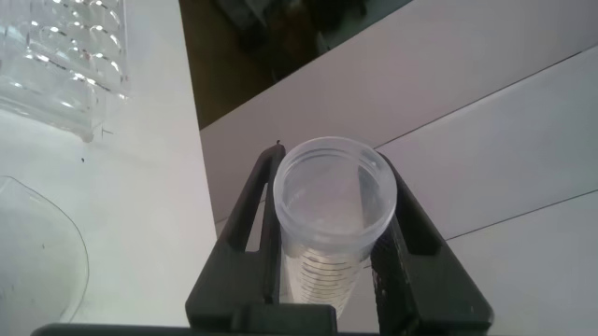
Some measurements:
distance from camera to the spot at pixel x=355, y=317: 90.6 cm
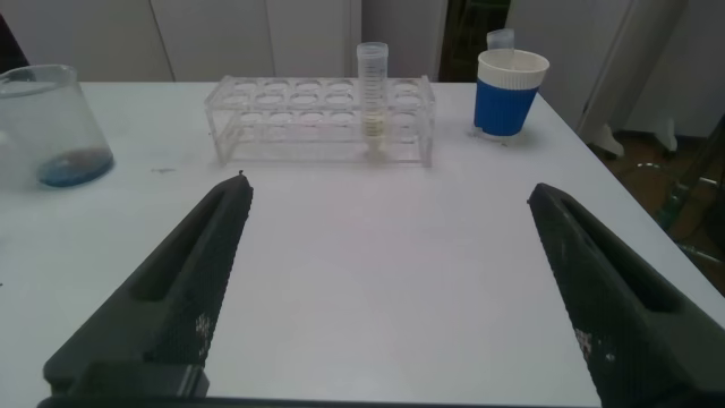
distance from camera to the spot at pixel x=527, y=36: 141.9 cm
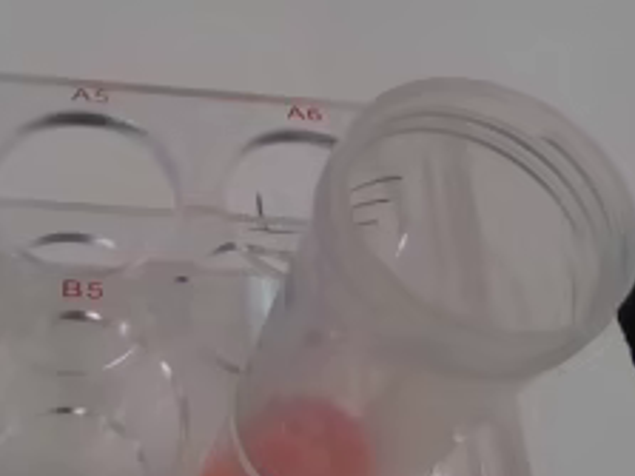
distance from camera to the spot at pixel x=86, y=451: 12.3 cm
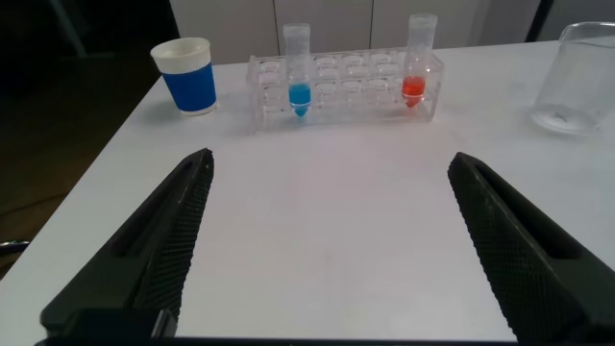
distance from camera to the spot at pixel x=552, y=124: 37.6 cm
